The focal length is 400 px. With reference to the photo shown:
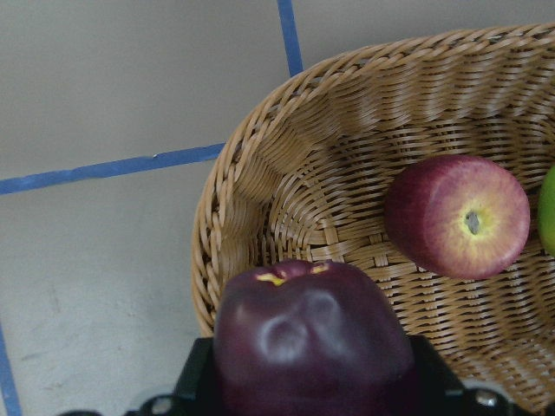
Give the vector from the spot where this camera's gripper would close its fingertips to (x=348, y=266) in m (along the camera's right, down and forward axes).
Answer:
(0.017, -0.034, 0.006)

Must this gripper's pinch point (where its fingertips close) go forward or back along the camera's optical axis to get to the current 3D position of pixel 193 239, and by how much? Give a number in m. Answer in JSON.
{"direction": "forward", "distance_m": 0.054}

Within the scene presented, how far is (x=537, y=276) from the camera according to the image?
29.4 cm

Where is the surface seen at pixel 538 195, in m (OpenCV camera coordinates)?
(0.181, -0.009, 0.280)

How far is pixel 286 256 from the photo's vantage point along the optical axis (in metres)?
0.28

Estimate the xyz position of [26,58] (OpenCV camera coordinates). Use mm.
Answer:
(-167, -99, 264)

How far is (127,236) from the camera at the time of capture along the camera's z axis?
27.7 centimetres

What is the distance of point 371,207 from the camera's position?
282 millimetres

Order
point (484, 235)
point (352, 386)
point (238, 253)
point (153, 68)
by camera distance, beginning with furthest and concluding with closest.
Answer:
1. point (153, 68)
2. point (238, 253)
3. point (484, 235)
4. point (352, 386)

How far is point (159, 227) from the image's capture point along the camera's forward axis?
0.913ft

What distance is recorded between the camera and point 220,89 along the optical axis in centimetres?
27.6

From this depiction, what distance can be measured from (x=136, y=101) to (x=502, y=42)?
228 millimetres

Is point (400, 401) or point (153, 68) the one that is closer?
point (400, 401)

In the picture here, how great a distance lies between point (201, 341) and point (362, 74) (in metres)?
0.16

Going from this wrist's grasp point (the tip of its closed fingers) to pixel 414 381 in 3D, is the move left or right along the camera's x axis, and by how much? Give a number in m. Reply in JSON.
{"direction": "right", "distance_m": 0.033}

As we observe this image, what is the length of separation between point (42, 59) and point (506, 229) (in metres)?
0.30

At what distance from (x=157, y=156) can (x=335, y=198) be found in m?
0.12

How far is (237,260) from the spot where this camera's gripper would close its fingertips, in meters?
0.10

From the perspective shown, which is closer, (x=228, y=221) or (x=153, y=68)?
(x=228, y=221)

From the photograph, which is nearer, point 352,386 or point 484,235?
point 352,386

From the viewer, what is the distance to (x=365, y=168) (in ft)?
0.92

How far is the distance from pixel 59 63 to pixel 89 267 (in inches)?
5.42

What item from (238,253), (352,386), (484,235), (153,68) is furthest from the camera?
(153,68)

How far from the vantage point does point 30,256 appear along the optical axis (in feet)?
0.89

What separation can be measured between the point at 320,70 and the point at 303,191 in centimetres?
8.6

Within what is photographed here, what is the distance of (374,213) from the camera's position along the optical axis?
0.921ft

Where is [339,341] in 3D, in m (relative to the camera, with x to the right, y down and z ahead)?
(0.021, 0.045, 0.138)
